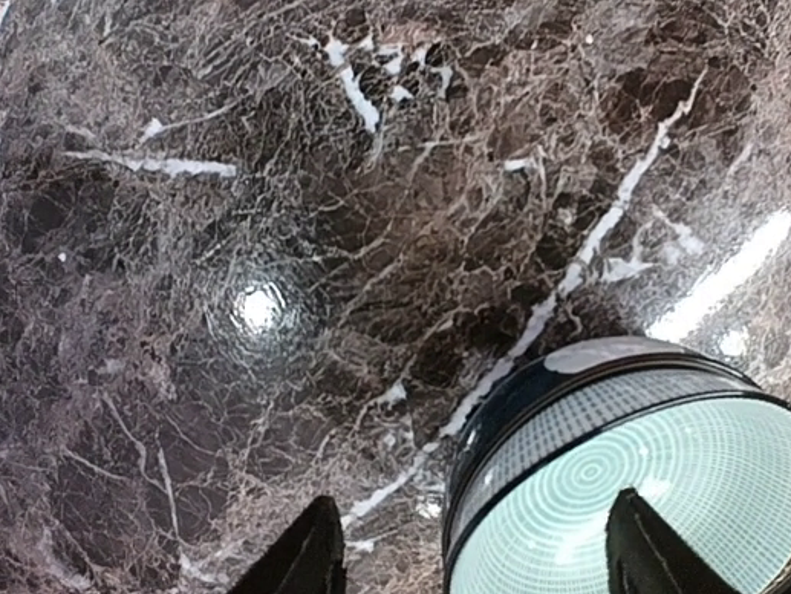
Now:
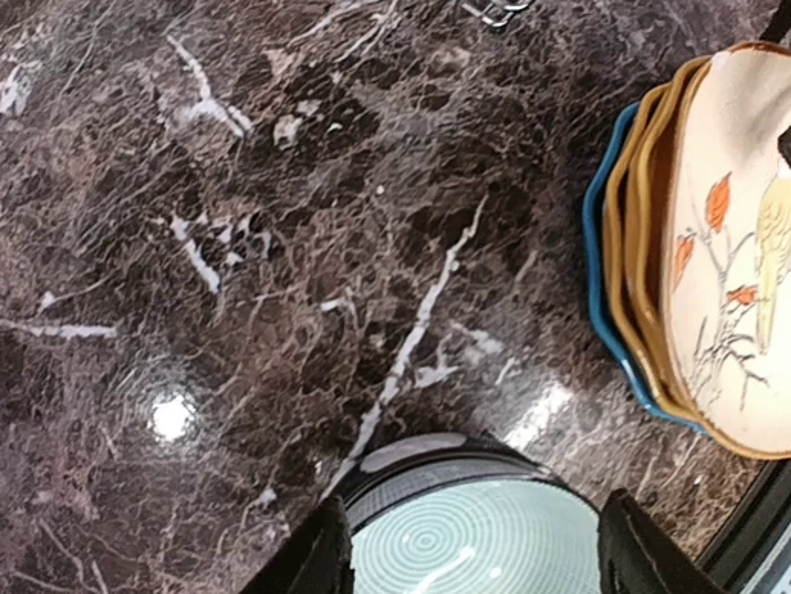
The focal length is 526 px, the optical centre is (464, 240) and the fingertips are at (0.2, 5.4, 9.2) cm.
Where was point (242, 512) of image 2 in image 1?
[359, 410]
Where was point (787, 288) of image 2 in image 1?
out of view
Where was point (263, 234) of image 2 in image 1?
[443, 69]
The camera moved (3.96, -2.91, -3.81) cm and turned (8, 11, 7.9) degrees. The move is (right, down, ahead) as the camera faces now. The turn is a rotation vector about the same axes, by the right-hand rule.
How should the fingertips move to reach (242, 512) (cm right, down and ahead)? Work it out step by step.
In image 1: (359, 410)
Lens distortion: too large to triangulate
Estimated depth ≈ 20.4 cm
Right of the camera ≈ -10.2 cm
Down from the camera ≈ 12.4 cm
From the fingertips = (right, down, depth) - fingertips = (-10.2, 12.4, 20.4) - (0.2, 5.4, 9.2) = (-10.4, 7.0, 11.2) cm
Between the fingers? no
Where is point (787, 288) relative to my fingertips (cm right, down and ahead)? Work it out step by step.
In image 1: out of view, so can't triangulate
Estimated depth ≈ 22.5 cm
Right of the camera ≈ 15.9 cm
Down from the camera ≈ 2.3 cm
From the fingertips = (right, down, depth) - fingertips = (15.9, 2.3, 22.5) - (0.2, 5.4, 9.2) = (15.7, -3.1, 13.3) cm
Between the fingers? no
